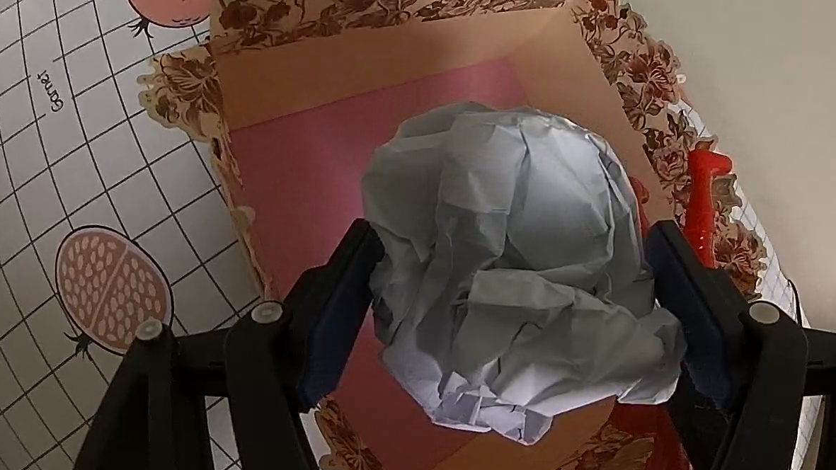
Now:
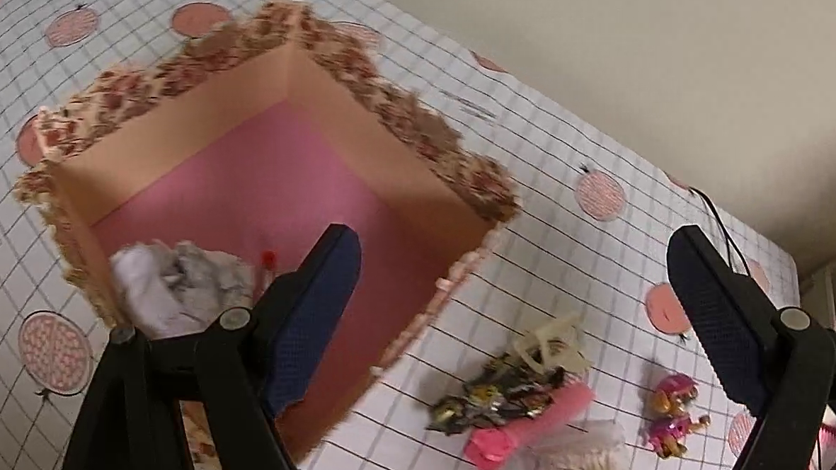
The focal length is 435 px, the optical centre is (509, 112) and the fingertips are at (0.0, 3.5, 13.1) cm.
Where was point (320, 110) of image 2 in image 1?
[551, 91]
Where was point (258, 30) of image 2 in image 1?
out of view
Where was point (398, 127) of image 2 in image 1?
[664, 161]
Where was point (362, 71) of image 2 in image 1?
[654, 87]
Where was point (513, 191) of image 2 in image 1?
[756, 270]
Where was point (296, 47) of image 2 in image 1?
[567, 16]
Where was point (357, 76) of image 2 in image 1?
[643, 89]
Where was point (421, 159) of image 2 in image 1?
[671, 201]
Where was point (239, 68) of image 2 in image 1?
[503, 14]
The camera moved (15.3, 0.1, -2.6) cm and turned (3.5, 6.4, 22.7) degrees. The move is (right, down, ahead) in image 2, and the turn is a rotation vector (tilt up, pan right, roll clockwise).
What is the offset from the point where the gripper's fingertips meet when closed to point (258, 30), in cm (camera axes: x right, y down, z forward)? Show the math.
Same point in image 1: out of view, so can't triangulate
Depth by eye: about 27.5 cm
Right of the camera: about -18.4 cm
Down from the camera: about -6.0 cm
From the fingertips = (right, down, depth) - fingertips = (-18.4, -6.0, 27.5) - (0.0, 3.5, 13.1) = (-18.4, -9.5, 14.4) cm
Between the fingers? no
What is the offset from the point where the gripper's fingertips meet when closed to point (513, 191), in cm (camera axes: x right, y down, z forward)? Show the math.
Same point in image 1: (756, 270)
Lens distortion: too large to triangulate
Depth by eye: about 25.9 cm
Right of the camera = (x - centre x) * depth / focal length = (513 - 509) * 25.9 / 435 = 0.2 cm
Down from the camera = (y - centre y) * depth / focal length = (191 - 112) * 25.9 / 435 = 4.7 cm
From the fingertips = (right, down, depth) - fingertips = (0.2, 4.7, 25.9) - (0.0, 3.5, 13.1) = (0.2, 1.2, 12.8) cm
Between the fingers? no
